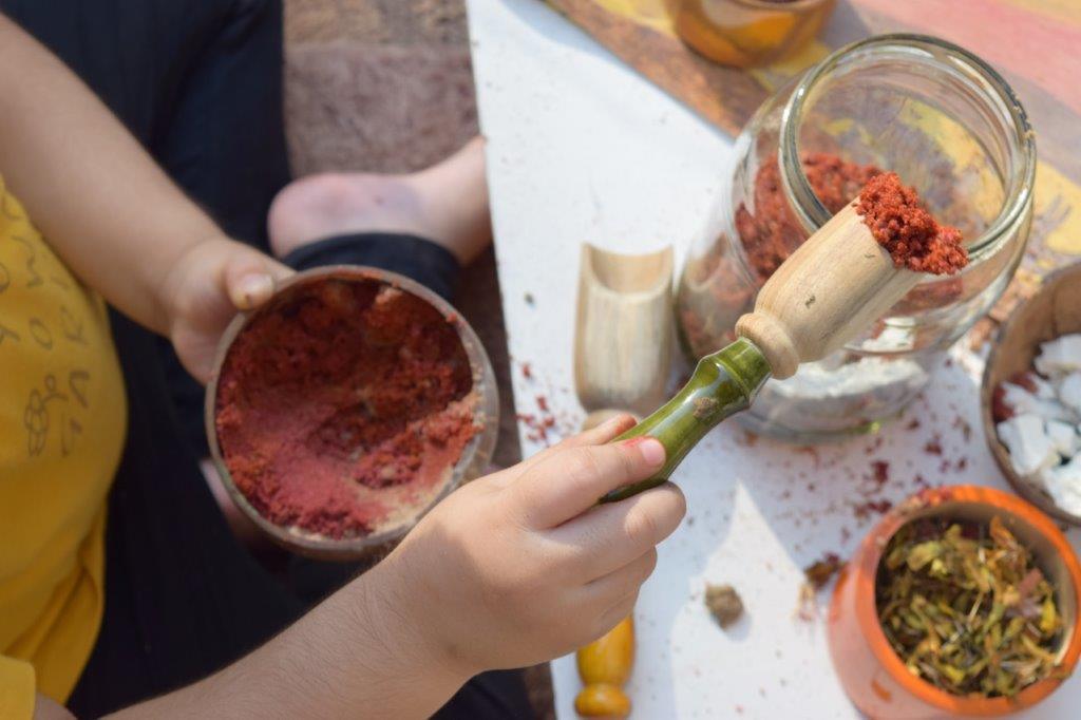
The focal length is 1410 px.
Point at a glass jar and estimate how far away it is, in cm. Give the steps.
Position in the image: (822, 174)
Endpoints: (752, 428), (959, 48)
Size in the image = sqrt((959 - 752)^2 + (428 - 48)^2) = 433 px
True size ≈ 16.0 cm
Depth = focal length * true size / size in the image = 1410 * 16.0 / 433 = 52.1 cm
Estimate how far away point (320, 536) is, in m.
0.521
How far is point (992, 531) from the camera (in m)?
0.524
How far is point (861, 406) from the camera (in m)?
0.551
